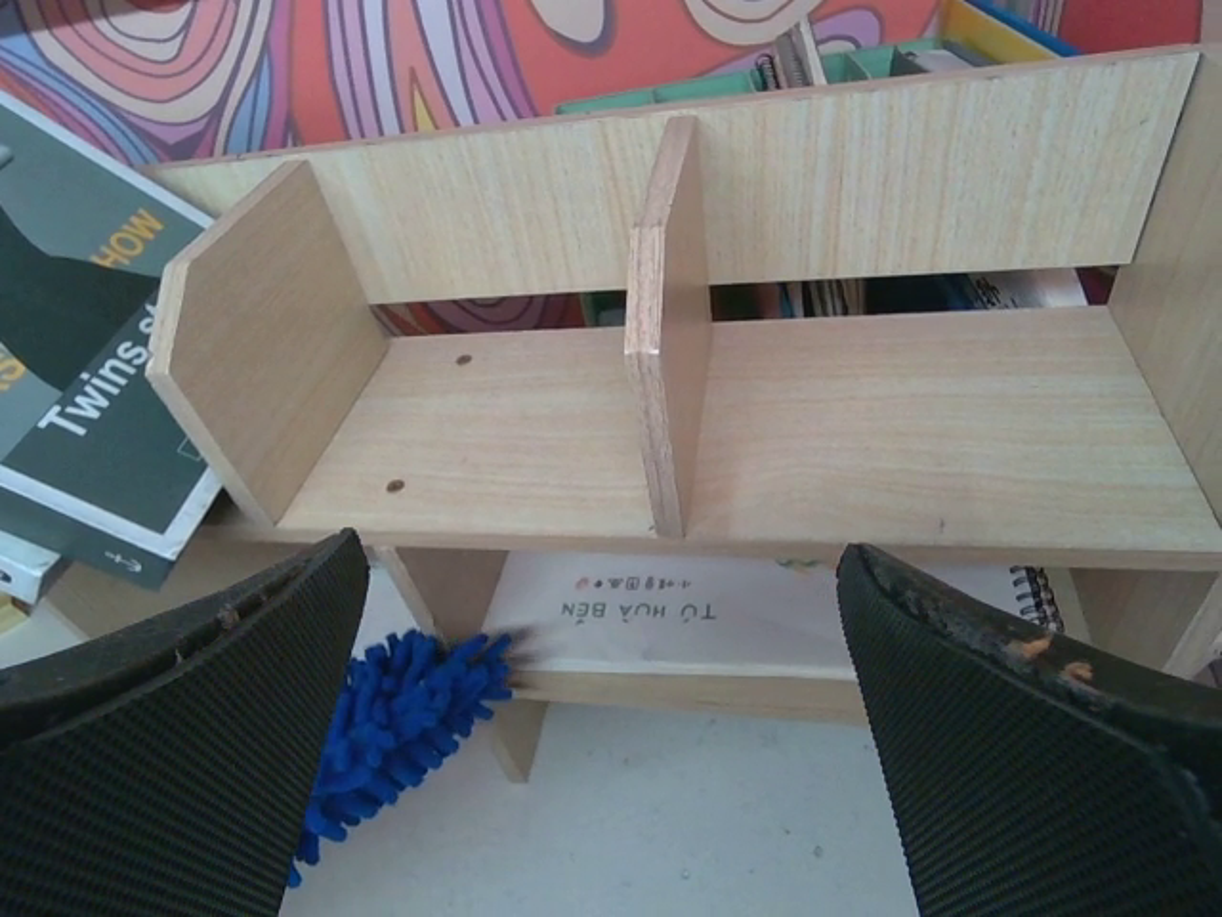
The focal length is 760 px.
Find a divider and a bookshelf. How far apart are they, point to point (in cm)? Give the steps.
Divider: pixel (669, 329), depth ~ 25.1 cm
Bookshelf: pixel (1045, 434), depth ~ 29.5 cm
Difference across the image ~ 15.5 cm
Depth difference = 29.5 - 25.1 = 4.4 cm
Total distance = sqrt(difference across the image**2 + depth difference**2) = sqrt(15.5**2 + 4.4**2) = 16.1 cm
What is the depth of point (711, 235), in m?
0.346
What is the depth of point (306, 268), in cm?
35.8
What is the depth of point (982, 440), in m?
0.299
